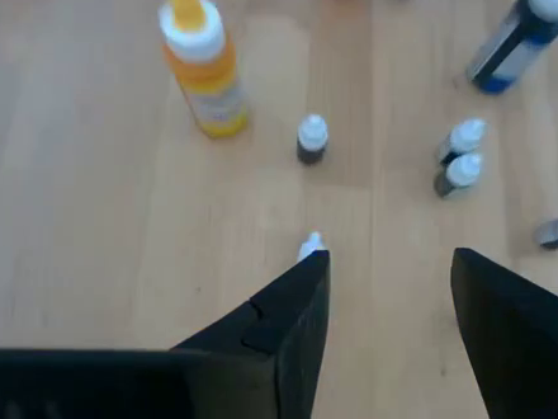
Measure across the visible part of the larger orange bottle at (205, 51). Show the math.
Physical size ≈ 3.4 cm
Opposite edges: (170, 67), (231, 40)
Apparent size = √((231 - 170)² + (67 - 40)²) = 67 px
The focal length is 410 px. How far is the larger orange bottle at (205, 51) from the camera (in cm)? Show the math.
Distance from the camera = focal length · physical size / apparent size = 410 · 3.4 / 67 = 20.8 cm
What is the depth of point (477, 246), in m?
0.28
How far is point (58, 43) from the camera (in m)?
0.28
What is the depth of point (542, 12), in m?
0.24
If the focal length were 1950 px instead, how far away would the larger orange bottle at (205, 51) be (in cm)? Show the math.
Distance from the camera = focal length · physical size / apparent size = 1950 · 3.4 / 67 = 99.0 cm
